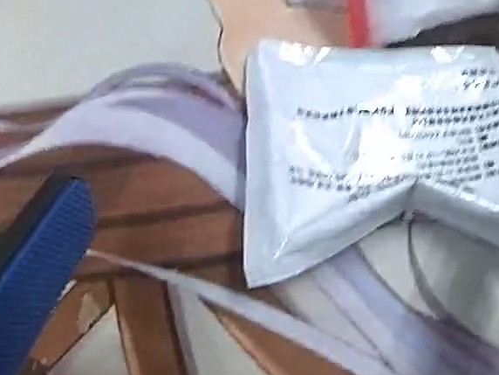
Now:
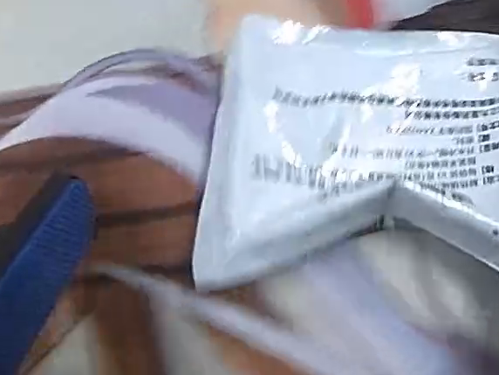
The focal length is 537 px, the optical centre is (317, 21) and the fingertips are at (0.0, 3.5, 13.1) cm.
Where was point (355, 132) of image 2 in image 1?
[371, 140]
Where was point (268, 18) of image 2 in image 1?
[280, 41]
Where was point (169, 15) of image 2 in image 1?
[182, 32]
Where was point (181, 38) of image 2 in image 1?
[195, 54]
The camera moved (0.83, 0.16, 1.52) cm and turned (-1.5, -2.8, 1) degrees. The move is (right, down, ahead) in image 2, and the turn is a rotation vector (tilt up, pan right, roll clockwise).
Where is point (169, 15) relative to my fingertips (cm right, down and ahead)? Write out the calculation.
Same point in image 1: (182, 32)
Lens distortion: small
Without the rotation = (182, 32) rotated by (1.5, 2.8, -1) degrees = (210, 20)
Disparity in x = 210 − 169 = 41 px
Pixels from centre = 210 − 317 = -107 px
Depth = (focal length × move right − pixels from centre × move ahead) ÷ disparity = (537 × 0.83 − (-107) × 1.52) ÷ 41 = (445.71 − (-162.64)) ÷ 41 = 608.35 ÷ 41 = 14.8 cm
Right of the camera = (x − centre x) × depth ÷ focal length = (169 − 317) × 14.8 ÷ 537 = -4.1 cm
Down from the camera = (y − centre y) × depth ÷ focal length = (15 − 21) × 14.8 ÷ 537 = -0.2 cm
From the fingertips = (right, down, depth) − fingertips = (-4.1, -0.2, 14.8) − (0.0, 3.5, 13.1) = (-4.1, -3.7, 1.7) cm
Between the fingers? no
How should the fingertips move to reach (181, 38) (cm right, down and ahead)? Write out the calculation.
Same point in image 1: (195, 54)
Lens distortion: small
Without the rotation = (195, 54) rotated by (1.5, 2.8, -1) degrees = (223, 42)
Disparity in x = 223 − 181 = 42 px
Pixels from centre = 223 − 317 = -94 px
Depth = (focal length × move right − pixels from centre × move ahead) ÷ disparity = (537 × 0.83 − (-94) × 1.52) ÷ 42 = (445.71 − (-142.88)) ÷ 42 = 588.59 ÷ 42 = 14.0 cm
Right of the camera = (x − centre x) × depth ÷ focal length = (181 − 317) × 14.0 ÷ 537 = -3.5 cm
Down from the camera = (y − centre y) × depth ÷ focal length = (38 − 21) × 14.0 ÷ 537 = 0.4 cm
From the fingertips = (right, down, depth) − fingertips = (-3.5, 0.4, 14.0) − (0.0, 3.5, 13.1) = (-3.5, -3.1, 0.9) cm
Between the fingers? no
